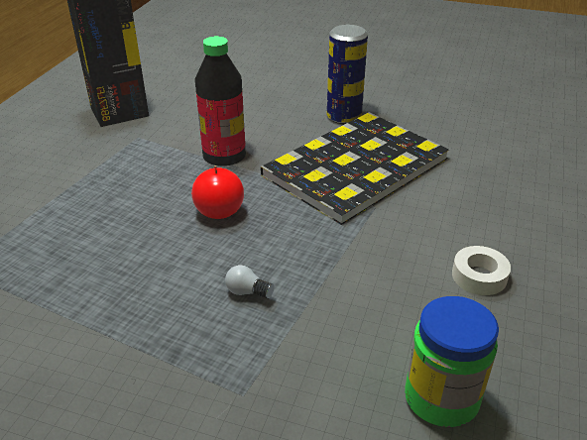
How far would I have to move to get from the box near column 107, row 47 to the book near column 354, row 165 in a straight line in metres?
0.380m.
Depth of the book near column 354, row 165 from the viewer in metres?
0.846m.
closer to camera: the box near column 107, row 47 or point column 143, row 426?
Point column 143, row 426.
